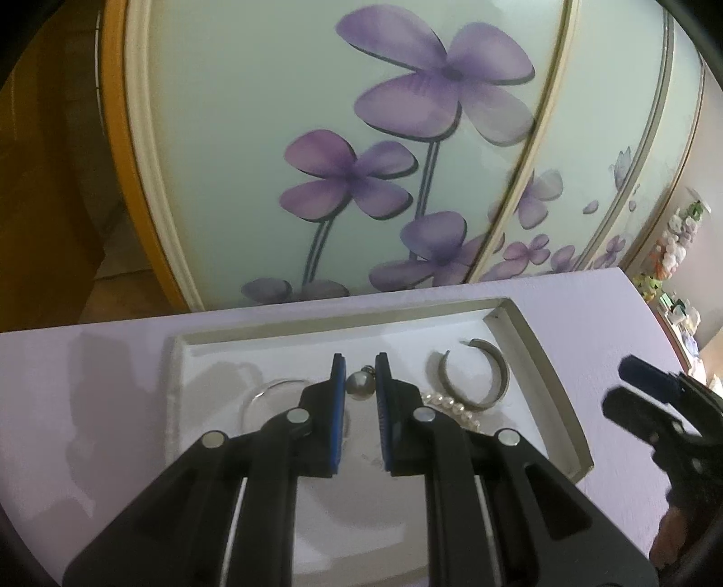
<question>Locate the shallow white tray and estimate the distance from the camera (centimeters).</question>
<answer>(542,361), 20.8 centimetres</answer>
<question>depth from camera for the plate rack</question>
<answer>I can't tell, because I don't see any plate rack.</answer>
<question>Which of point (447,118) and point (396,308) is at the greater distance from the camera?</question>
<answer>point (447,118)</answer>
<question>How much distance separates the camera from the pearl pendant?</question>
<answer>12.2 centimetres</answer>
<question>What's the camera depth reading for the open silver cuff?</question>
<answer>21.6 centimetres</answer>
